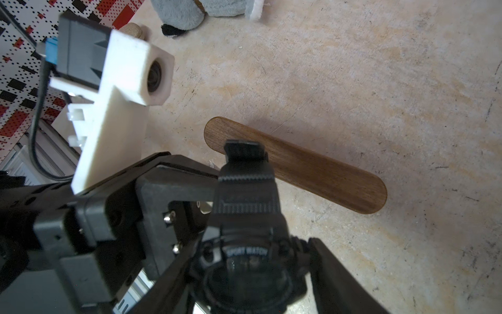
To bring the tool in line with the brown wooden stand at [312, 169], nudge it right.
In the gripper's forward direction, the gap from the tips to the brown wooden stand at [312, 169] measures 13.5 cm.
